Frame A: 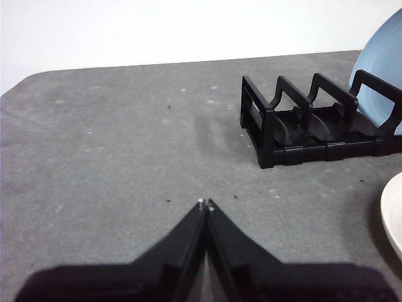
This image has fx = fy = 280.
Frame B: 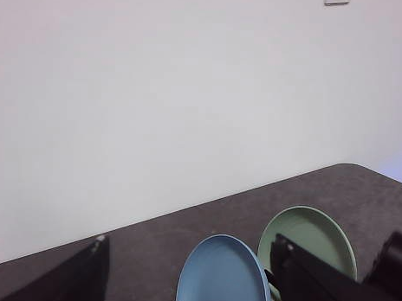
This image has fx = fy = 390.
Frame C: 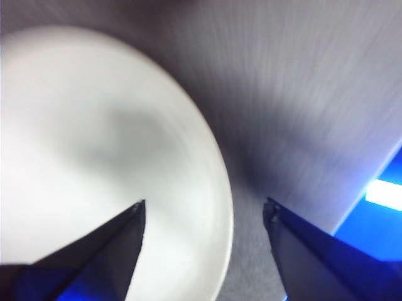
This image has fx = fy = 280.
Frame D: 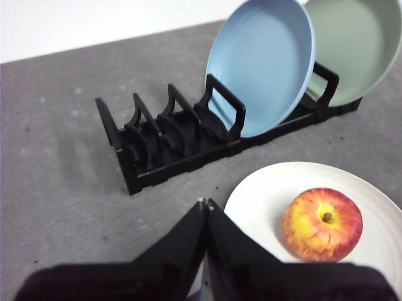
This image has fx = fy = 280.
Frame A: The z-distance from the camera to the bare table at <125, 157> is 0.383 metres.
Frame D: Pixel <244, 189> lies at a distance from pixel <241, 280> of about 0.283 metres.
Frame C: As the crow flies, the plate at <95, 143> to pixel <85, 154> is 0.010 metres.
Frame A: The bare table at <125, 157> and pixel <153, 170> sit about 0.052 metres from each other.
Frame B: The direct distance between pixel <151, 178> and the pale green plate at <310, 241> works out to 0.416 metres.
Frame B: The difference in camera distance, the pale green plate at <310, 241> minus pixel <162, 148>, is -0.265 metres.
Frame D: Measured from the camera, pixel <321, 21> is 0.466 metres away.
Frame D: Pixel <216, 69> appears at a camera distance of 0.463 metres.
